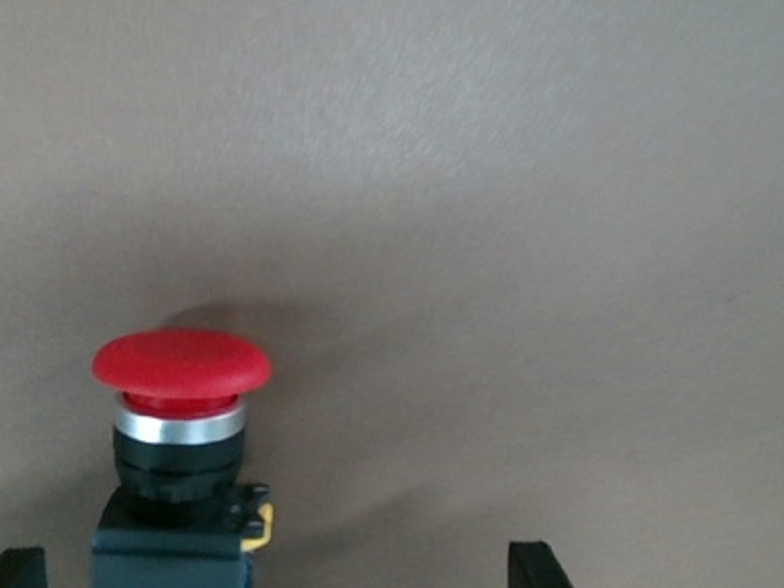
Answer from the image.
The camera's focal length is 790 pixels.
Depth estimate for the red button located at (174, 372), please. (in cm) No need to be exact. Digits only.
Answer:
18
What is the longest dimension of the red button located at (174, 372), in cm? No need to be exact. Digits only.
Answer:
4
